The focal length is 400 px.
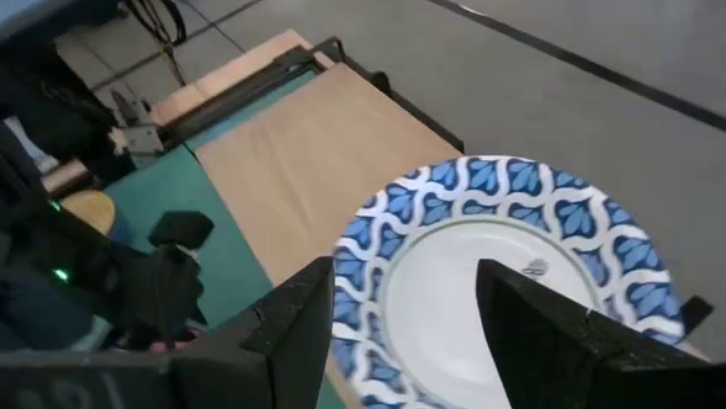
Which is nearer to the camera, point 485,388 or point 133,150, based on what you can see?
point 485,388

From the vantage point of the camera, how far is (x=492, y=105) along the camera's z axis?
5.316 feet

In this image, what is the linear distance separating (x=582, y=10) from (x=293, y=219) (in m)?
2.109

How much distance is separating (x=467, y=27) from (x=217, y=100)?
1.629 metres

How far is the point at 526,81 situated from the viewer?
1.663 m

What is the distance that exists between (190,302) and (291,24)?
7.508 feet

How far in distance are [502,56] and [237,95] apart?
1460 mm

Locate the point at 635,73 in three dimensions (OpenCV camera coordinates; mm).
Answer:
(1094, -528, 1578)

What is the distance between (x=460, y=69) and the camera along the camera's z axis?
1.787m

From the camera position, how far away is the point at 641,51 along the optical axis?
1.641 metres

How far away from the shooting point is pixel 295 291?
82 mm

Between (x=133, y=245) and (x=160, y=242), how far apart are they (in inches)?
9.04

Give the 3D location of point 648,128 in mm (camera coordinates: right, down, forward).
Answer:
(1025, -272, 1406)

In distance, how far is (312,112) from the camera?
0.428 metres

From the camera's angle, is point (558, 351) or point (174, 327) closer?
point (558, 351)

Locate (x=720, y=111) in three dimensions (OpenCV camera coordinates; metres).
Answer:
(1.270, -0.331, 1.390)

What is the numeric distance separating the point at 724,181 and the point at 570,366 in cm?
161.5

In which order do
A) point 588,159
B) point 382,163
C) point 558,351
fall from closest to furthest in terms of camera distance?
point 558,351, point 382,163, point 588,159

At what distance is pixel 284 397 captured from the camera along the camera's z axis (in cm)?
6.4

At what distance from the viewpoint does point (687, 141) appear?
1.345 metres

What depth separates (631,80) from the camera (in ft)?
5.107

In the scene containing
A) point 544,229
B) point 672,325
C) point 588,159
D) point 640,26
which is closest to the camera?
point 672,325
